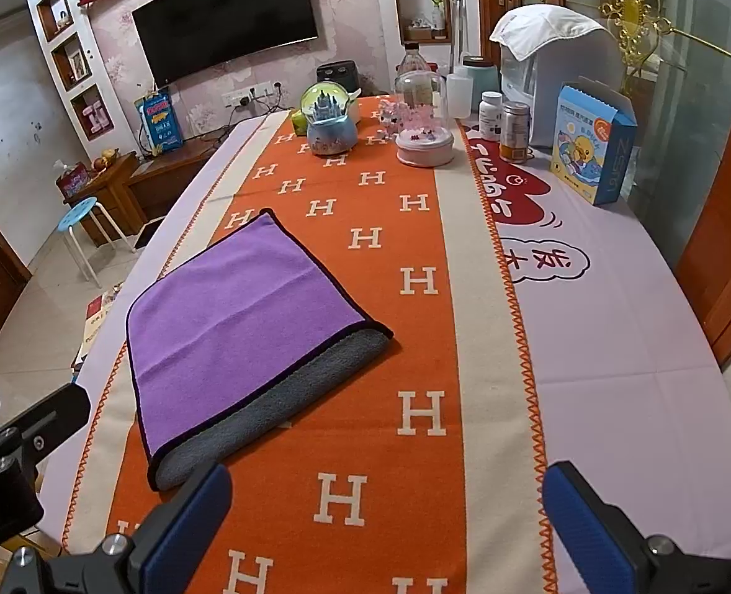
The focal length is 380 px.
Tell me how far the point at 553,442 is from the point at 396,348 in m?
0.186

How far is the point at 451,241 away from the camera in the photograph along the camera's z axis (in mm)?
501

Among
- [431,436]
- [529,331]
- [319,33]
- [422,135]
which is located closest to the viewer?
[431,436]

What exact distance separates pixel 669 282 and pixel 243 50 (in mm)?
2373

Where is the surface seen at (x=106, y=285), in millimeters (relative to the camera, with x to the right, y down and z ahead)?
(-1612, -132, 1973)

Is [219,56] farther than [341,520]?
Yes

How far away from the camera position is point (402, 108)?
70.0cm

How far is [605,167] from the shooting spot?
0.482 meters

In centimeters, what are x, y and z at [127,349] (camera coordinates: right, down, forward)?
(-33.9, 6.1, 46.0)

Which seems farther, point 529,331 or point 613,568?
point 529,331

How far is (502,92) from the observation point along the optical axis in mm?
814

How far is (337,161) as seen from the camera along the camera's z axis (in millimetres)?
723

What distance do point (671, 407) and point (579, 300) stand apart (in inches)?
6.65

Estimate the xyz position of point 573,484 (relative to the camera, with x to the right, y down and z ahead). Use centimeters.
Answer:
(5.8, 5.0, 8.5)

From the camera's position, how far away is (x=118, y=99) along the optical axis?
2007 mm

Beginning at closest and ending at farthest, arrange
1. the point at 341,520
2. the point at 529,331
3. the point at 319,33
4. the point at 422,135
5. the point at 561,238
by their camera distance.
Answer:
the point at 341,520, the point at 529,331, the point at 561,238, the point at 422,135, the point at 319,33

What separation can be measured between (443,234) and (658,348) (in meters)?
0.317

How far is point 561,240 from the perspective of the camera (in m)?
0.482

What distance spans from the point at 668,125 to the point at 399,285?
0.686m

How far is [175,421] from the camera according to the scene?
368 millimetres

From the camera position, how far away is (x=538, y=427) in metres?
0.308

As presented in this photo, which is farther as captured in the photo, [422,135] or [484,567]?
[422,135]

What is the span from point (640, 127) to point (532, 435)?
747 millimetres
